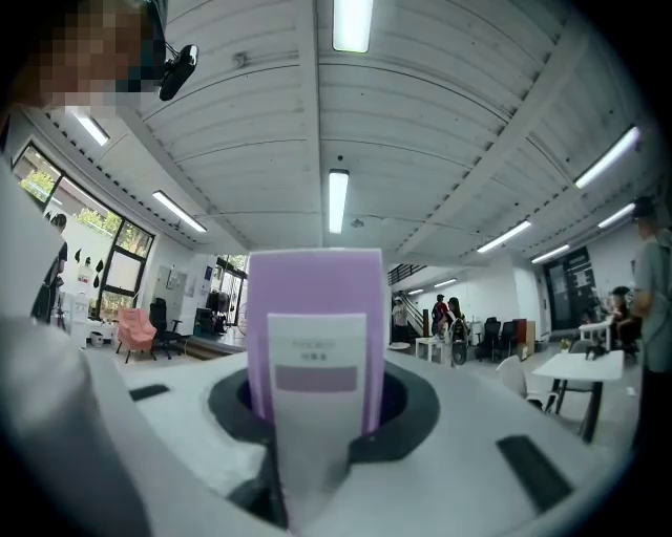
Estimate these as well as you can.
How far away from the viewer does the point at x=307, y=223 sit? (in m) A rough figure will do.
The depth is 2.93 meters.
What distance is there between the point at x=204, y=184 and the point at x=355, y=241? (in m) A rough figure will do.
About 3.05 meters apart.
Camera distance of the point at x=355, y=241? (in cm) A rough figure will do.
350 centimeters, roughly.
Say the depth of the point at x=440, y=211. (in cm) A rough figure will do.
Estimated at 211 centimeters.
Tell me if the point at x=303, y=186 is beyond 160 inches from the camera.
nope
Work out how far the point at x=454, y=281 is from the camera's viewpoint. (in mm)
It's about 4379 millimeters away.
